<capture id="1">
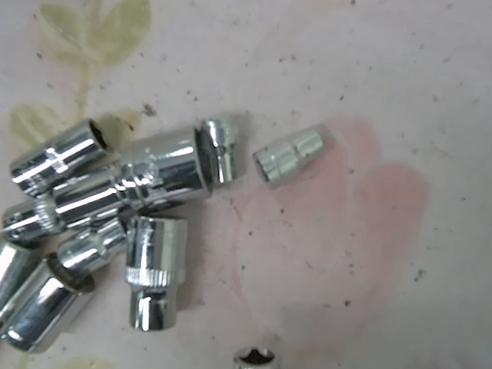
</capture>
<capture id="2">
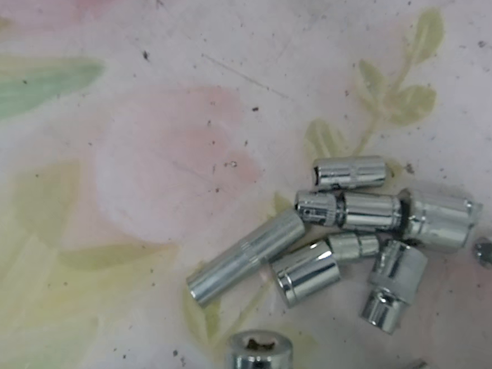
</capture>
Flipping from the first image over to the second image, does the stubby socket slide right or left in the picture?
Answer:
right
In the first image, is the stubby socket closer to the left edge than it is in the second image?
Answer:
yes
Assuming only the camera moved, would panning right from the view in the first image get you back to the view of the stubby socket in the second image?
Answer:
no
